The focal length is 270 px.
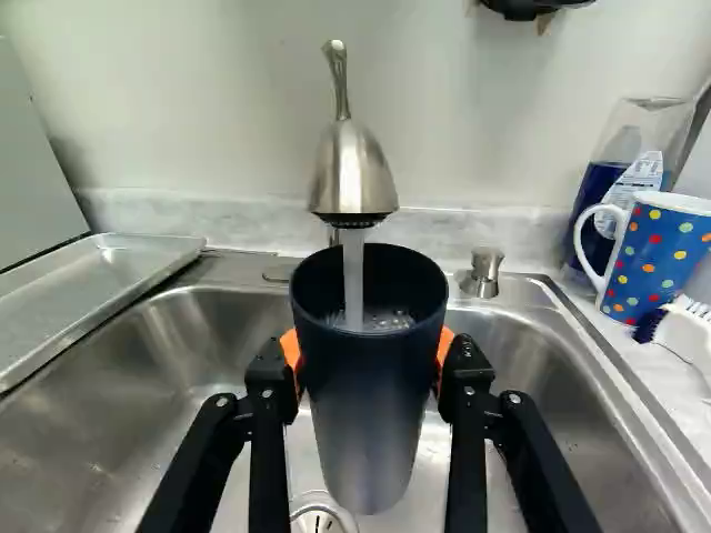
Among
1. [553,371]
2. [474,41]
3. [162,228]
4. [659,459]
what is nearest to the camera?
[659,459]

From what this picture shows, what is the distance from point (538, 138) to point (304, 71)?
0.344 m

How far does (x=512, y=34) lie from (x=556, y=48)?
0.058m

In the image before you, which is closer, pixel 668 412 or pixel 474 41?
pixel 668 412

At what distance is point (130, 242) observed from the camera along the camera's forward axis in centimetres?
48.4

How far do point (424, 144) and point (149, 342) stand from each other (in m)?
0.481

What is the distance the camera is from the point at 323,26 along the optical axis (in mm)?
344

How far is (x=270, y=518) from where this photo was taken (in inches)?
3.11

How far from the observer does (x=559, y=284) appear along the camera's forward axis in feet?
1.297

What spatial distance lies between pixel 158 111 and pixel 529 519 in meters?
0.620

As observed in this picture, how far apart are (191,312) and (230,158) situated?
0.848 feet

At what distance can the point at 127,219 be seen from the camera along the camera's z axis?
0.493 meters

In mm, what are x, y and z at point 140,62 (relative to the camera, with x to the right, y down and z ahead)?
(-339, -323, 387)

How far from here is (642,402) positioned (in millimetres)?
229

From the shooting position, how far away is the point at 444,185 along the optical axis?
426mm

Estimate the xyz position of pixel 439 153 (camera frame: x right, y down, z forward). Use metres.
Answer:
(0.112, -0.187, 0.404)

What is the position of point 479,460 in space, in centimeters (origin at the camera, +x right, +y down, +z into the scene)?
(4.1, 6.6, 9.5)

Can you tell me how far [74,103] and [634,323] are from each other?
88.7 centimetres

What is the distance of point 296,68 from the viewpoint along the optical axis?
1.216ft

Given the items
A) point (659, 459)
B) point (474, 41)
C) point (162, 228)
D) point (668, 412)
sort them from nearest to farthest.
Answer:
point (659, 459), point (668, 412), point (474, 41), point (162, 228)

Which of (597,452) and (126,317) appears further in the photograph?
(126,317)

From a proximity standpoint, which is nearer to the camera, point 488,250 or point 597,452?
point 597,452

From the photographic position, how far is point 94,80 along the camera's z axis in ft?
1.330
